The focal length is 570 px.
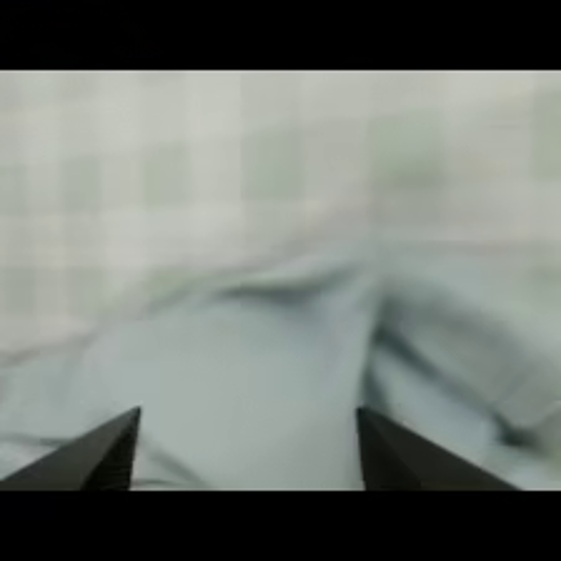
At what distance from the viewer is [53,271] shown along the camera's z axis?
17.85 inches

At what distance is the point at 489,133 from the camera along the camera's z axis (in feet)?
0.92

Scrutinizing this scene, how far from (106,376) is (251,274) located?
0.505ft

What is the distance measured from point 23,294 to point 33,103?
0.15 meters

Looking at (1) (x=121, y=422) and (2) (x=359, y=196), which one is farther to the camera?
(2) (x=359, y=196)

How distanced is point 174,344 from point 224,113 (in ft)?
0.51

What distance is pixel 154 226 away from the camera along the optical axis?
0.40 metres

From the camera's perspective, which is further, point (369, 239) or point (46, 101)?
point (46, 101)

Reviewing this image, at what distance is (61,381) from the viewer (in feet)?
1.53

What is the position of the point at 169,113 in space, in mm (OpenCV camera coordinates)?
(-49, -131, 380)

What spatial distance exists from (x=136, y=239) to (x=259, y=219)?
101 millimetres

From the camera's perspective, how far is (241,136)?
0.35 meters

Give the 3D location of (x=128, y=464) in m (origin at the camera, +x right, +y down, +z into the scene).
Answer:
(-0.036, 0.048, 0.182)

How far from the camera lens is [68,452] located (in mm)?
154

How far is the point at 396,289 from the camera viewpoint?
12.32 inches

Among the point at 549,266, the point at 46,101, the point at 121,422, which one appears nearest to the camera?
the point at 121,422

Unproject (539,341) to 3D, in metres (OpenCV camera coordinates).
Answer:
(0.142, 0.014, 0.276)

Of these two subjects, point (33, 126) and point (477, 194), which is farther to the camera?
point (33, 126)

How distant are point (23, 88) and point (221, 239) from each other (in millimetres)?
223

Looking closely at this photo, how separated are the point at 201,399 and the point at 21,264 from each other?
0.20 metres

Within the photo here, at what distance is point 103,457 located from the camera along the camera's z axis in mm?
155

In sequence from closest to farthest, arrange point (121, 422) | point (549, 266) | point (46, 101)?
point (121, 422)
point (549, 266)
point (46, 101)

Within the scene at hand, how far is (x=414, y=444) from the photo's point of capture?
160 millimetres
